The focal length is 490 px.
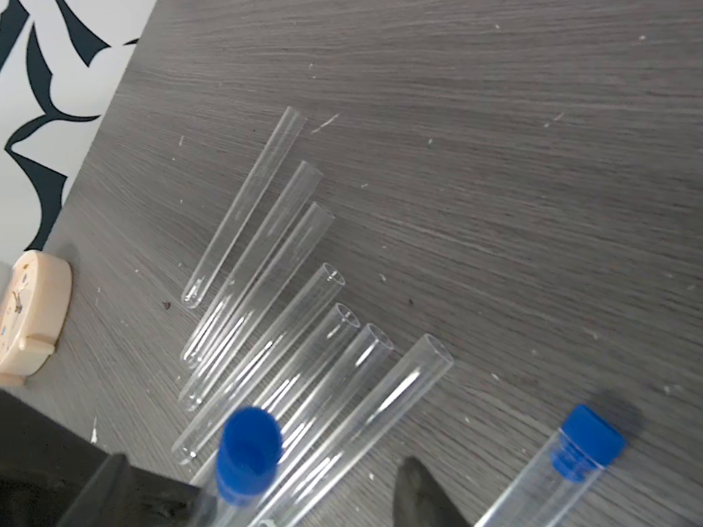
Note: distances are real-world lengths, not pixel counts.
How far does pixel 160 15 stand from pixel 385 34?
436mm

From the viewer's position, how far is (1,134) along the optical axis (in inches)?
22.55

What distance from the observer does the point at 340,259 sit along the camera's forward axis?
28.3 cm

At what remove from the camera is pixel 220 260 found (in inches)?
14.00

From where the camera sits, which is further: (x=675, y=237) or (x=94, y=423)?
(x=94, y=423)

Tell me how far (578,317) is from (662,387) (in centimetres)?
3.1

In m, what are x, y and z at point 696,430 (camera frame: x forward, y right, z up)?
(0.174, 0.102, -0.045)

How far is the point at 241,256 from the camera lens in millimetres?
341

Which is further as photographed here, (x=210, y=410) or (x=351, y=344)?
(x=210, y=410)

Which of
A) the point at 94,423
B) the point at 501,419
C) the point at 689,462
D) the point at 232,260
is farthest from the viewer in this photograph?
the point at 94,423

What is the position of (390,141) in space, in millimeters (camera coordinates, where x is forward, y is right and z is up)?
(283, 20, 67)

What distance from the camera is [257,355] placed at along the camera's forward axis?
11.91 inches

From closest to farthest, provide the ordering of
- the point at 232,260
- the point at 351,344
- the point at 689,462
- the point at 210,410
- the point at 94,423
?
the point at 689,462 < the point at 351,344 < the point at 210,410 < the point at 232,260 < the point at 94,423

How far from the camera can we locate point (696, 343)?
17.9cm

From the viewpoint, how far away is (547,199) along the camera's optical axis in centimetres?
22.0

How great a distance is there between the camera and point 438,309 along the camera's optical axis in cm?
23.8

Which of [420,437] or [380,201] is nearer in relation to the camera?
[420,437]

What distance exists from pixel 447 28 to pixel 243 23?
9.45 inches

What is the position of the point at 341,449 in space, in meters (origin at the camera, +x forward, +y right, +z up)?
(0.250, -0.007, -0.082)

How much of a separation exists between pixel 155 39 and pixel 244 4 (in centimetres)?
20.3

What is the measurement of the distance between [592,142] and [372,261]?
113 millimetres

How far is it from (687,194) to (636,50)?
0.205 ft

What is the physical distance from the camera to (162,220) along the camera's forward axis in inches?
16.95
